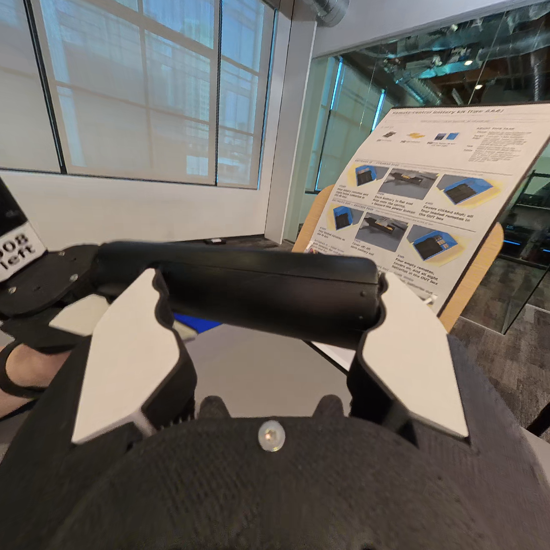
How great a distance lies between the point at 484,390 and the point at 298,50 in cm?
399.8

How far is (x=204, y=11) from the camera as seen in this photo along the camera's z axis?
2.352 meters

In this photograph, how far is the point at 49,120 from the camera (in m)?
1.957

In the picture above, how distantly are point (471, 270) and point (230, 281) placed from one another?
1.254 feet

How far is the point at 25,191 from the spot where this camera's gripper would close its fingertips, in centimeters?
289.6

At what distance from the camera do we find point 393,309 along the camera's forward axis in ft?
0.299

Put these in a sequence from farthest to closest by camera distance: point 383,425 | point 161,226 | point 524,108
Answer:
point 161,226 > point 524,108 > point 383,425

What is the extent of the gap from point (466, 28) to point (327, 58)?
4.871 ft

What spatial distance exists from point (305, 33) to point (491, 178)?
3.670m

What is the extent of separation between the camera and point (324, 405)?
0.196 ft

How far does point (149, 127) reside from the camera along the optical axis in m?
2.439

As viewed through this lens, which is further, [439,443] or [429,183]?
[429,183]

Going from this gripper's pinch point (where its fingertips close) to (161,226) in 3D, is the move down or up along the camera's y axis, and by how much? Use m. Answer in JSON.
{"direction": "up", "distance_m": 0.583}

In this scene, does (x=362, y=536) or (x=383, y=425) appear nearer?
(x=362, y=536)

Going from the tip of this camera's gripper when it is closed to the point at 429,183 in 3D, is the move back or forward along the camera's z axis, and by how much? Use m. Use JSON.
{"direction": "forward", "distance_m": 0.252}

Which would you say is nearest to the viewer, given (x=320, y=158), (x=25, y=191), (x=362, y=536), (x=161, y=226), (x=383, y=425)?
(x=362, y=536)

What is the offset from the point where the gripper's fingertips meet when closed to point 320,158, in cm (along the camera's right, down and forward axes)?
(83.7, -211.8, 407.6)

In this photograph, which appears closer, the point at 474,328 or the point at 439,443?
the point at 439,443

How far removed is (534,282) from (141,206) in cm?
522.7

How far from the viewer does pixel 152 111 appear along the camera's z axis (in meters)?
2.401

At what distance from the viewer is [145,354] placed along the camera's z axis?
0.240 feet

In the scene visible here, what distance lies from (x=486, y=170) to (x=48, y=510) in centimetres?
52.6

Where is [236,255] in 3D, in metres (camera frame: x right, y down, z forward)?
(-0.021, -0.010, 0.123)

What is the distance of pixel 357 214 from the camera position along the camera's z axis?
1.524 ft

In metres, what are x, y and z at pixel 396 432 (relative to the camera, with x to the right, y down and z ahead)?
(0.032, 0.042, 0.061)

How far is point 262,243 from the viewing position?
11.928ft

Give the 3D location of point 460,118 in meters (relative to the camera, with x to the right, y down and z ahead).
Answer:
(0.340, -0.288, 0.423)
